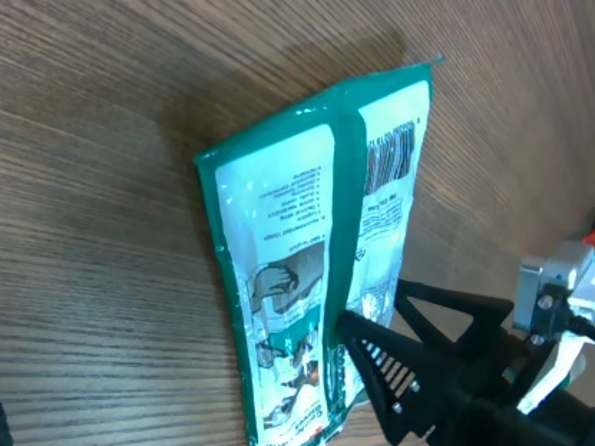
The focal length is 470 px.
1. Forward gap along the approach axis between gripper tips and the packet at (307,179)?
13.5 centimeters.
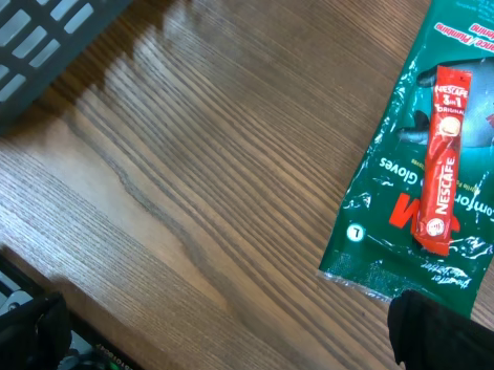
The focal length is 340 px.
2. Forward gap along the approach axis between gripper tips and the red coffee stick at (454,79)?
22.8 centimeters.
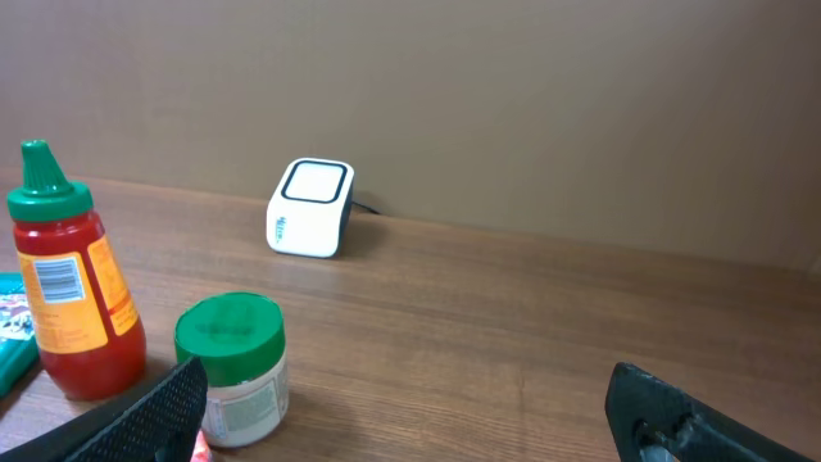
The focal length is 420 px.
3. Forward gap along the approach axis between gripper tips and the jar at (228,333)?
13.1 centimeters.
